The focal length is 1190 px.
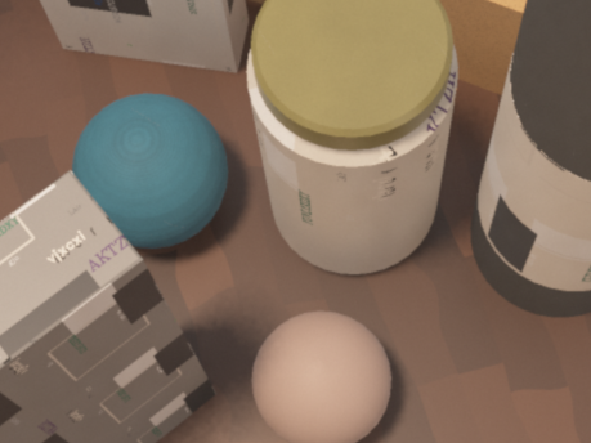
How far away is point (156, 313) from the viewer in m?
0.38

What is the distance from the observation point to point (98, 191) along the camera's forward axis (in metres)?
0.49

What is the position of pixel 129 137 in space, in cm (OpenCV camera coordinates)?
(-6.7, -3.4, 48.5)

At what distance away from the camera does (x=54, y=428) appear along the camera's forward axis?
0.40m

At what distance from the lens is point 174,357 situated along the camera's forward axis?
17.00 inches

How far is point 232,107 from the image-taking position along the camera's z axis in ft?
1.84

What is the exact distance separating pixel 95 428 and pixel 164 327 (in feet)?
0.20

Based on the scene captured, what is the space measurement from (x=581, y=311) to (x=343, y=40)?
0.18 metres

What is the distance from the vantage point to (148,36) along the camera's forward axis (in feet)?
1.80

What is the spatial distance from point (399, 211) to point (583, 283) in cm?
7.9

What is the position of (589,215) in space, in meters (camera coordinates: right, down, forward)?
(0.099, -0.002, 0.403)

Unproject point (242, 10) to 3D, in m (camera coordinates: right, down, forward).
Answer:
(-0.025, -0.098, 0.556)

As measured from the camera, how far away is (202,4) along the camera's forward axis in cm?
51.1

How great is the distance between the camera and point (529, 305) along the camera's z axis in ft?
1.68

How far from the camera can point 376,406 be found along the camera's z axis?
1.534ft
